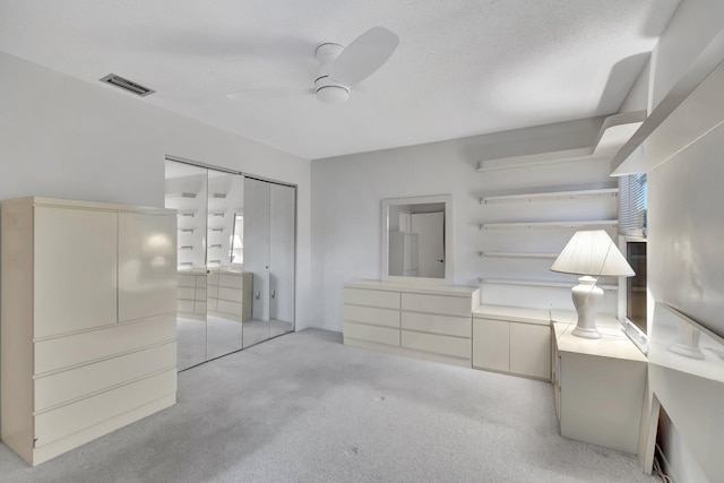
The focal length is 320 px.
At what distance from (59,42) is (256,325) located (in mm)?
3224

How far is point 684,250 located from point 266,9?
7.93 ft

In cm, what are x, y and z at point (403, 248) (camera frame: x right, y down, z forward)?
(55, 9, 432)

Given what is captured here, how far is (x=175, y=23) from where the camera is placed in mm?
1867

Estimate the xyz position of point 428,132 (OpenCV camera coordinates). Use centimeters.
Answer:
(76, -125, 375)

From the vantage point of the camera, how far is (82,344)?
214 cm

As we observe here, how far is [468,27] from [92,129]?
9.57ft

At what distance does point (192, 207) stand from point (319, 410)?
240 centimetres

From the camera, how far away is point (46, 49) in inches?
84.4

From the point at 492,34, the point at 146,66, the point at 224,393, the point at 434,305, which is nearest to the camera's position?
the point at 492,34

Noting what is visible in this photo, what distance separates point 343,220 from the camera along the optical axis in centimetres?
479

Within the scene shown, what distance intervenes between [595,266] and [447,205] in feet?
6.13

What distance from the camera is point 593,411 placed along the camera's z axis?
214 cm

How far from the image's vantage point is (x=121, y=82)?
8.44 ft

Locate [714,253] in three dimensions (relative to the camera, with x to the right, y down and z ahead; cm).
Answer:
(135, 5, 124)

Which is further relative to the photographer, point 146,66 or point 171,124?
point 171,124

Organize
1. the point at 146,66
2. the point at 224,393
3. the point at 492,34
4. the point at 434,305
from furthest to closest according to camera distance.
the point at 434,305, the point at 224,393, the point at 146,66, the point at 492,34

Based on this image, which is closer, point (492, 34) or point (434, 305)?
point (492, 34)

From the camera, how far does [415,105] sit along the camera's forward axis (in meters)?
2.99

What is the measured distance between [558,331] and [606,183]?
1.65 meters

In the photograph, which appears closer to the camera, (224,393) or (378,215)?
(224,393)

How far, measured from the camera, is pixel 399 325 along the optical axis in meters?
3.84

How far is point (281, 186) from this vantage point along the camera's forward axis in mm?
4617
